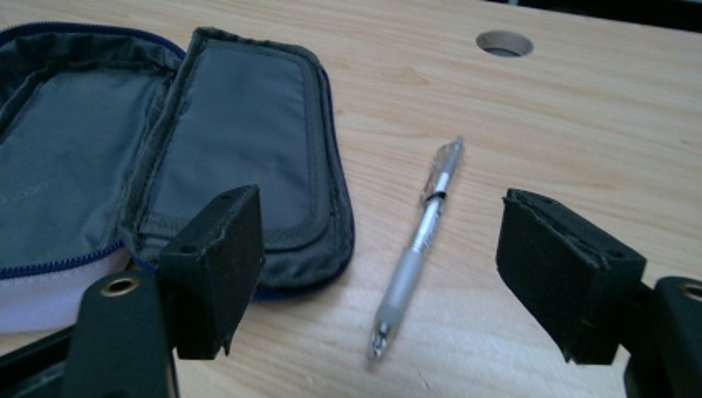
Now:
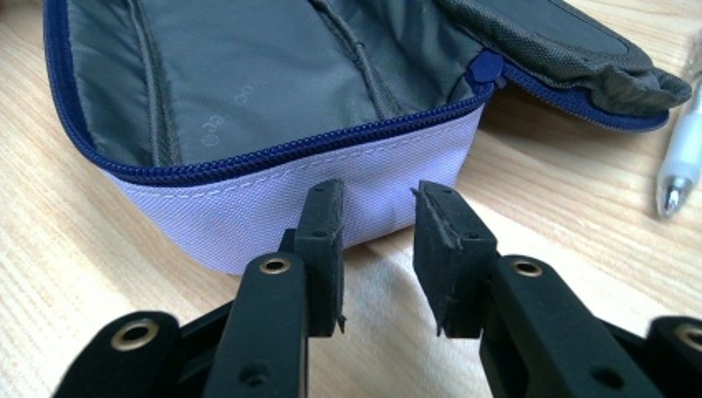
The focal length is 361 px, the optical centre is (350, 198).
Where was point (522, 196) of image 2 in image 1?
[264, 360]
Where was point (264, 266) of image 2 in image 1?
on the gripper
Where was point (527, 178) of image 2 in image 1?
[273, 338]
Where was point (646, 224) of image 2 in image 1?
[366, 367]
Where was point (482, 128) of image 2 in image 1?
hidden
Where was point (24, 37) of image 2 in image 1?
out of view
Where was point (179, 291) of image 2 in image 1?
out of view
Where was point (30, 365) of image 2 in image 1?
out of view
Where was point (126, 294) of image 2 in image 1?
out of view
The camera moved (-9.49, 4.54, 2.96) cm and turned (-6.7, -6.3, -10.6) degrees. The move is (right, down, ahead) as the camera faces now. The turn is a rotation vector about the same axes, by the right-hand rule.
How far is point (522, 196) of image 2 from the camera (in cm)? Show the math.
In image 1: (264, 360)
Lens distortion: small
Corrected for the turn = (264, 360) rotated by (6.7, 6.3, 10.6) degrees = (285, 295)
Shift in x = 285 - 522 = -237 px
Pixels from centre = 285 - 350 = -65 px
Depth = (focal length * move right - pixels from centre * move ahead) / shift = (361 * (-9.49) - (-65) * 2.96) / (-237) = (-3425.89 - (-192.4)) / (-237) = -3233.49 / (-237) = 13.6 cm
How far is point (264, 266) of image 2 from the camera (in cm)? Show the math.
In image 1: it moves with the camera, so can't triangulate
Estimated depth: about 6.6 cm
